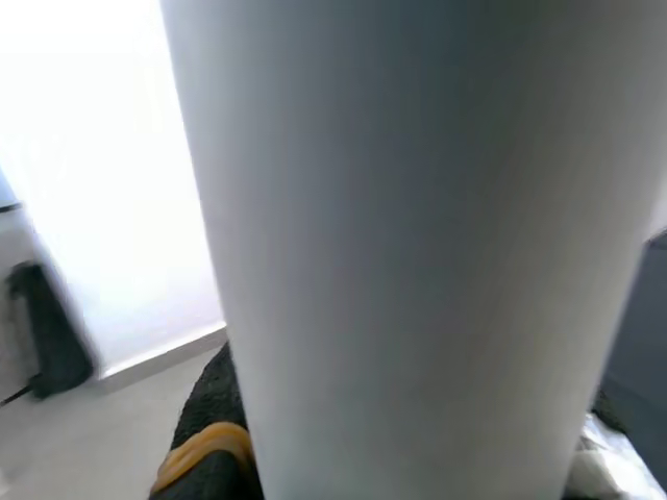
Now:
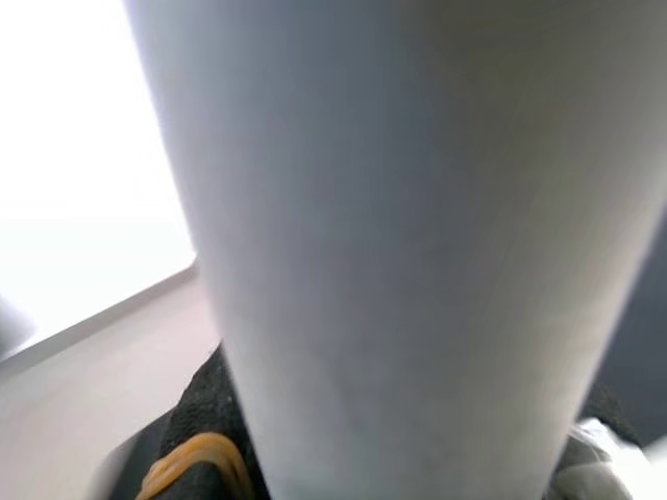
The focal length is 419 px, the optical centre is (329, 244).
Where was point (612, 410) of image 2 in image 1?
on the gripper
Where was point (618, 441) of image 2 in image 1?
on the gripper
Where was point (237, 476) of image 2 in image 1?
on the gripper
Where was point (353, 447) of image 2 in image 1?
out of view
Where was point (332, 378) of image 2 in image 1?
out of view
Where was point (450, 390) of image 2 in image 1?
out of view
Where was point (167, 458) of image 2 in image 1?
on the gripper
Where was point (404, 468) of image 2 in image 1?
out of view
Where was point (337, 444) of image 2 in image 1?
out of view
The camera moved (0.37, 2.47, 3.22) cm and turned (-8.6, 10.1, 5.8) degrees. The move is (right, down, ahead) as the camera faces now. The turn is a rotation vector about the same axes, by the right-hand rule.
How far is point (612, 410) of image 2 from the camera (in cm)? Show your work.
In image 1: it moves with the camera, so can't triangulate
Depth ≈ 6.2 cm
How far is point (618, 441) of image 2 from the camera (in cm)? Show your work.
In image 1: it moves with the camera, so can't triangulate
Depth ≈ 5.8 cm
